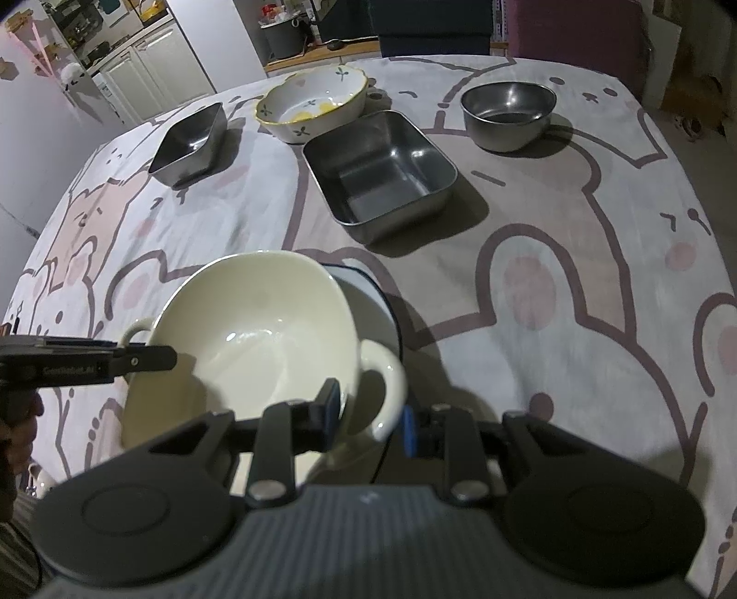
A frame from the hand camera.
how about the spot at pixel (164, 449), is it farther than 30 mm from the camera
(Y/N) Y
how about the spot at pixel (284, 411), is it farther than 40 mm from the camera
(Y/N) Y
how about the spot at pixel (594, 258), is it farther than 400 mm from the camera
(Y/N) N
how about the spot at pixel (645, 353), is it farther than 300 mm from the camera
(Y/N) N
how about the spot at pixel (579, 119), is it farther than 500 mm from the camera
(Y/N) N
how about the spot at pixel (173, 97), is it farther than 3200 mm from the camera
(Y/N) N
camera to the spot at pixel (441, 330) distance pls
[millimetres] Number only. 239
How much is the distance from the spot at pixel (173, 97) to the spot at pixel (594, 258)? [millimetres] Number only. 2898
